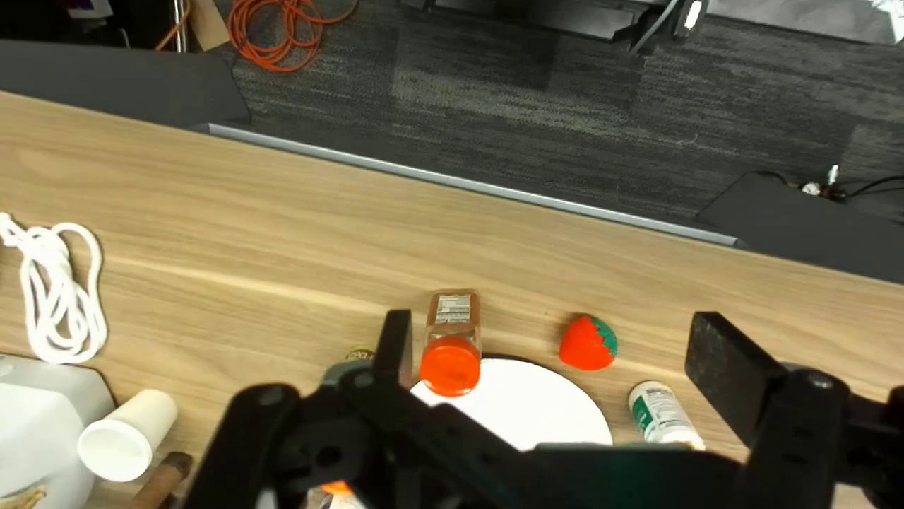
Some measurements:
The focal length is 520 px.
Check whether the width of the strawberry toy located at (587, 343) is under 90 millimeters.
yep
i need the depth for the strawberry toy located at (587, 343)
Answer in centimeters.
43.1 centimeters
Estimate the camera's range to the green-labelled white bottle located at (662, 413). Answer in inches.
17.0 inches
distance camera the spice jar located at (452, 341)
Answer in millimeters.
368 millimeters
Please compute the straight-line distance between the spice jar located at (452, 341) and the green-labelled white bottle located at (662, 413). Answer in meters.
0.200 meters
